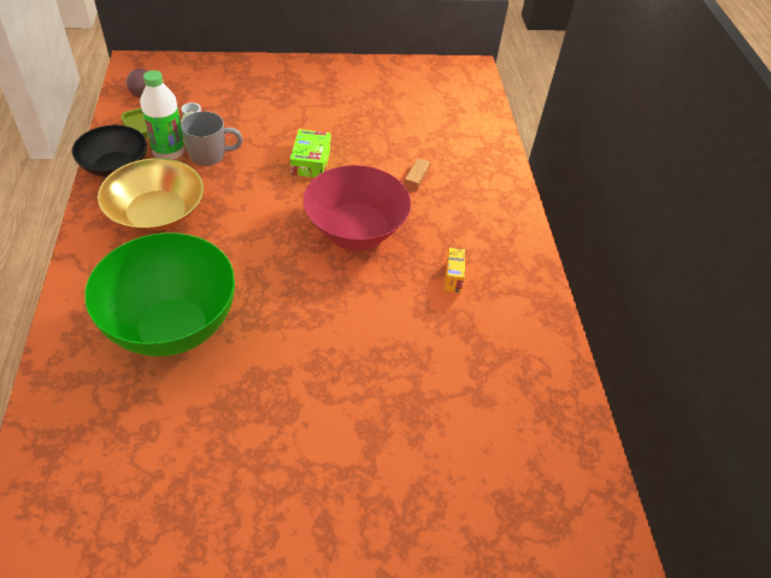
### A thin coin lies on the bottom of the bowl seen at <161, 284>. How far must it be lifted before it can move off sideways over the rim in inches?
3.7 inches

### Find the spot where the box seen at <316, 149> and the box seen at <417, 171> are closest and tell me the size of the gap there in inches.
5.9 inches

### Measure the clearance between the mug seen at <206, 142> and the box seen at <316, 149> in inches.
3.7 inches

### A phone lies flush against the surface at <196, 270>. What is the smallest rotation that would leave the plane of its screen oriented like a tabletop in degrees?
57°

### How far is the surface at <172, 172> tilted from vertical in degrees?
37°

